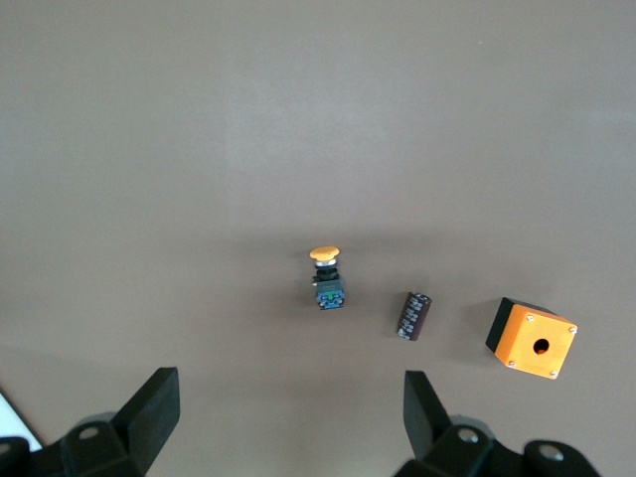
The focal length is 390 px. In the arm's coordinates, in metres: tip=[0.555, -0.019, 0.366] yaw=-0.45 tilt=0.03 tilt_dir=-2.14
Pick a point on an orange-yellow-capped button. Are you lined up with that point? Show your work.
Orange-yellow-capped button: at (325, 273)
Spot straight below the gripper: (310, 245)
Error right in the picture ≈ 0.019 m
Error up in the picture ≈ -0.035 m
Picture right, in the arm's axes = (cos(yaw), sin(yaw)) = (cos(-0.45), sin(-0.45)) = (0.900, -0.435)
Picture up, in the arm's axes = (-sin(yaw), cos(yaw)) = (0.435, 0.900)
Move = error right × picture right + error up × picture up = 0.019 × (0.900, -0.435) + (-0.035) × (0.435, 0.900) = (0.002, -0.040) m
New position = tip + move = (0.555, -0.019) + (0.002, -0.040) = (0.557, -0.059) m
Distance to move = √(0.002² + (-0.040)²) = 0.040 m
Lined up (within 0.02 m)? 0.040 ≥ 0.02, so no
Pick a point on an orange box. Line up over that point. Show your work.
Orange box: at (532, 338)
Spot straight below the gripper: (310, 245)
Error right in the picture ≈ 0.282 m
Error up in the picture ≈ -0.114 m
Picture right, in the arm's axes = (cos(yaw), sin(yaw)) = (cos(-0.45), sin(-0.45)) = (0.900, -0.435)
Picture up, in the arm's axes = (-sin(yaw), cos(yaw)) = (0.435, 0.900)
Move = error right × picture right + error up × picture up = 0.282 × (0.900, -0.435) + (-0.114) × (0.435, 0.900) = (0.204, -0.225) m
New position = tip + move = (0.555, -0.019) + (0.204, -0.225) = (0.759, -0.244) m
Distance to move = √(0.204² + (-0.225)²) = 0.304 m
Lined up before moving (within 0.02 m)? 0.304 ≥ 0.02, so no
